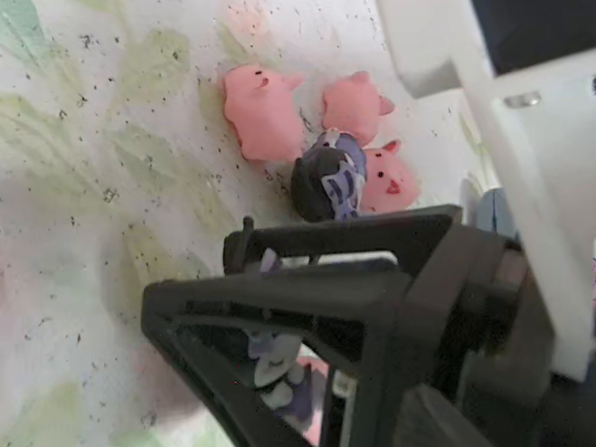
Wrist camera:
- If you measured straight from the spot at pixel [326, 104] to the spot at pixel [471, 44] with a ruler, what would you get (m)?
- roughly 0.234 metres
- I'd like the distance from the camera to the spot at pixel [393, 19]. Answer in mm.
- 145 millimetres.
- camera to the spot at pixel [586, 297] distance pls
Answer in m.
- Close to 0.151 metres.
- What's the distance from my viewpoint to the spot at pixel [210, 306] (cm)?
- It's about 17.8 centimetres away.
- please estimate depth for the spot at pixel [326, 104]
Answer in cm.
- That's 37.2 centimetres.
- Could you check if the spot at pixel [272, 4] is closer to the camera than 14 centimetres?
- No.
